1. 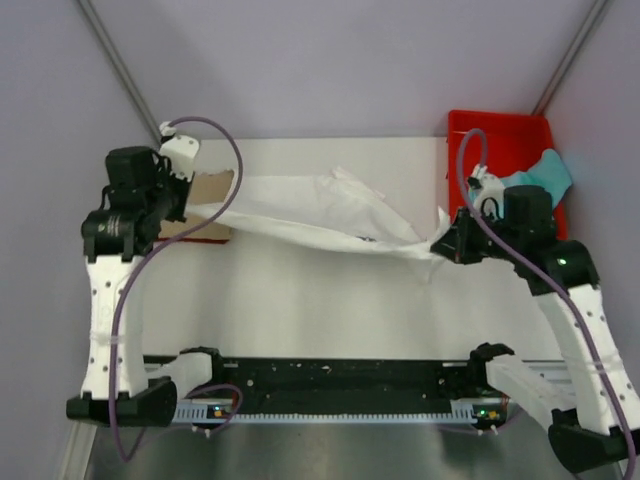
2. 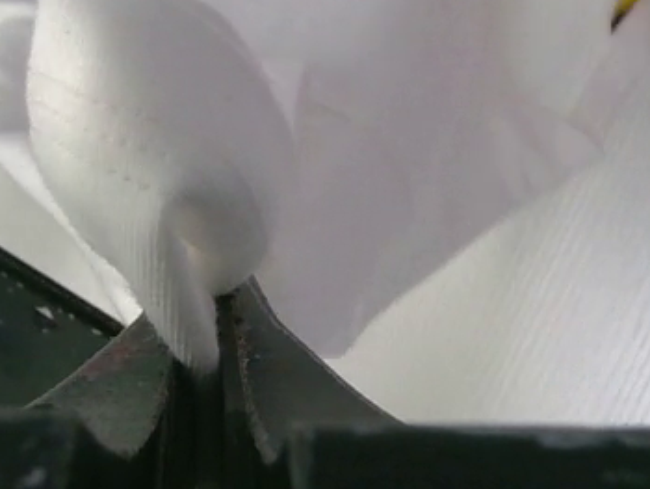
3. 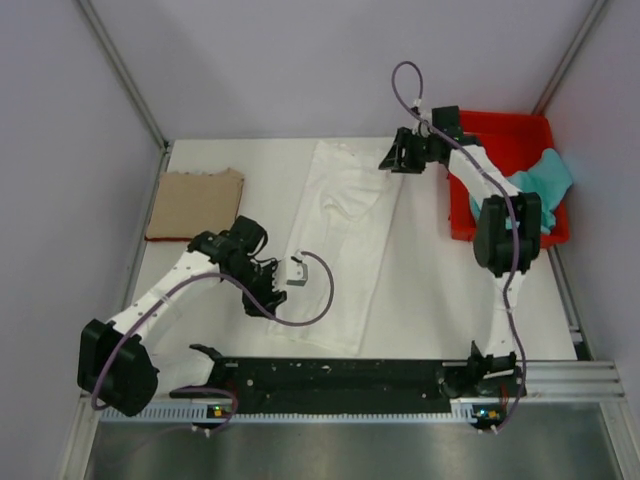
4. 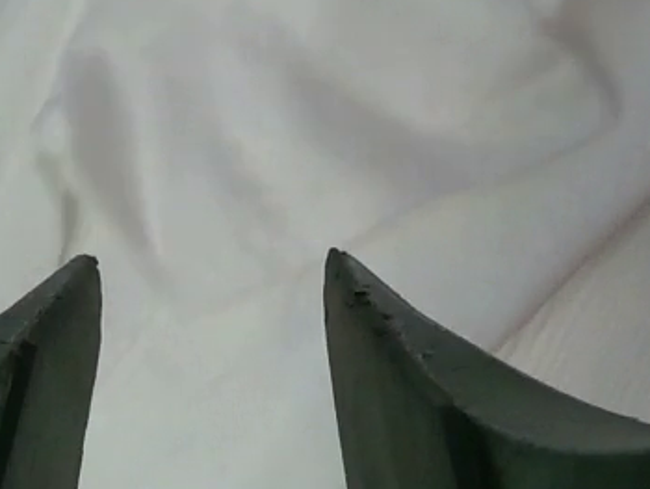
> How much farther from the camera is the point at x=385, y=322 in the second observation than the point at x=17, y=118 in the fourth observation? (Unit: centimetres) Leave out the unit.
6.6
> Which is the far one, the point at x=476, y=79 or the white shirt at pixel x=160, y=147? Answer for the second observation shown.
point at x=476, y=79
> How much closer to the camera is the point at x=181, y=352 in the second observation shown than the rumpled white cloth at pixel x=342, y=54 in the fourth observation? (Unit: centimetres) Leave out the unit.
16.4
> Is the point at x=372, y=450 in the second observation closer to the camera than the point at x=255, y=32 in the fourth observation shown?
Yes.
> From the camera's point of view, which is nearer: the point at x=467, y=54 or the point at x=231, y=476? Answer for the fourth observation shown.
point at x=467, y=54
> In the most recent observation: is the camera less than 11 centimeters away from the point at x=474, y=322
No.
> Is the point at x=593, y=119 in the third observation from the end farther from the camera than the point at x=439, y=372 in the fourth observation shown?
Yes.
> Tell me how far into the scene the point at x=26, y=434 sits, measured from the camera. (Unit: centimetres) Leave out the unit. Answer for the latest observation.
9.0
